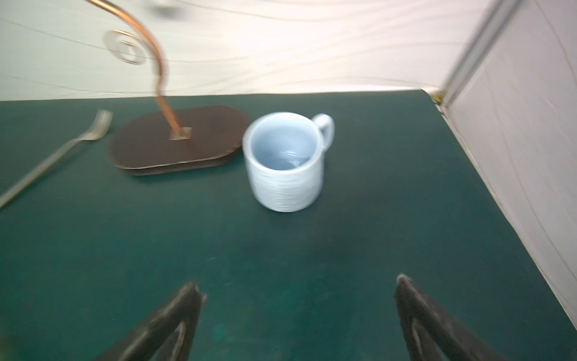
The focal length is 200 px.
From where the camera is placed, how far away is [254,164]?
22.6 centimetres

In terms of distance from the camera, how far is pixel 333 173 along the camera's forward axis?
32.6 centimetres

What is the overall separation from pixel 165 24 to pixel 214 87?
0.384 ft

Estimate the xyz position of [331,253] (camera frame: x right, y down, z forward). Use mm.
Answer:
(49, 91, 260)

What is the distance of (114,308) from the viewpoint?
0.746 ft

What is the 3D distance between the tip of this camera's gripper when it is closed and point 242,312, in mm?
168

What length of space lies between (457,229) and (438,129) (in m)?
0.192

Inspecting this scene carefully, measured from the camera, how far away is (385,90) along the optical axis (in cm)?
43.5

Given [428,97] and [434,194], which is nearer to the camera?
[434,194]

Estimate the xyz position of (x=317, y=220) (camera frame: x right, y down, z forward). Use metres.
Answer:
(0.035, 0.056, 0.284)

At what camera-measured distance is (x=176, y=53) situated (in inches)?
14.91

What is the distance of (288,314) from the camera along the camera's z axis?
0.737 ft

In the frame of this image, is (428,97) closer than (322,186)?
No

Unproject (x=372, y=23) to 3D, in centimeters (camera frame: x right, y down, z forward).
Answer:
(13.4, -24.1, 34.0)

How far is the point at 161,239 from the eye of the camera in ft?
0.881

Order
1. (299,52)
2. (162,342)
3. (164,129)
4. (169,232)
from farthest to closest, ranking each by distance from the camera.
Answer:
1. (299,52)
2. (164,129)
3. (169,232)
4. (162,342)

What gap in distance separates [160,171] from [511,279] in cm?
49.6

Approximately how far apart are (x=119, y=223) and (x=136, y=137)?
0.138m

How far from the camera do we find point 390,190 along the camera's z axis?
31.0cm

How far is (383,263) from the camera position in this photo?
254 millimetres

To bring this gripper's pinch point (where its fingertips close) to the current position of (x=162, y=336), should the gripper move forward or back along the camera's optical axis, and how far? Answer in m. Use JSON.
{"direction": "back", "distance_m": 0.022}

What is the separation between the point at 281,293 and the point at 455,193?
29.1cm

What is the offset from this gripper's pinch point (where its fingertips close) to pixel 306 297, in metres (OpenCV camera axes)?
(0.015, 0.079, 0.138)

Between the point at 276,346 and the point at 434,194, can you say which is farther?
the point at 434,194

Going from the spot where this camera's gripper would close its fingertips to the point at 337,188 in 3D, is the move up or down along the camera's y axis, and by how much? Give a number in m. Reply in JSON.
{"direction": "up", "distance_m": 0.035}

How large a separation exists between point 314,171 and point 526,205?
1.022 ft

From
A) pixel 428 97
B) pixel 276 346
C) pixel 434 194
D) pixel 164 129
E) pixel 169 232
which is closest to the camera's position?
pixel 276 346
